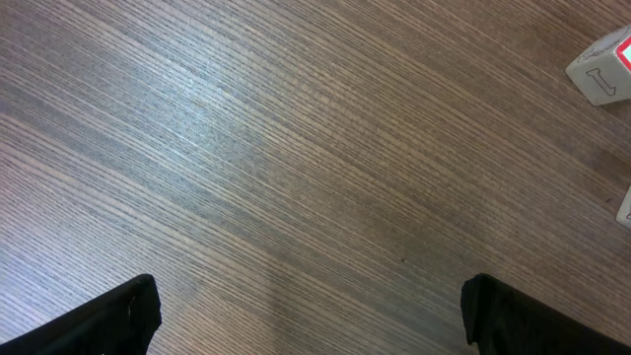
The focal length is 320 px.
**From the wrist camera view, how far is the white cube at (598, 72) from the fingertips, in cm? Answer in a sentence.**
The white cube at (598, 72) lies roughly 20.0 centimetres from the fingertips.

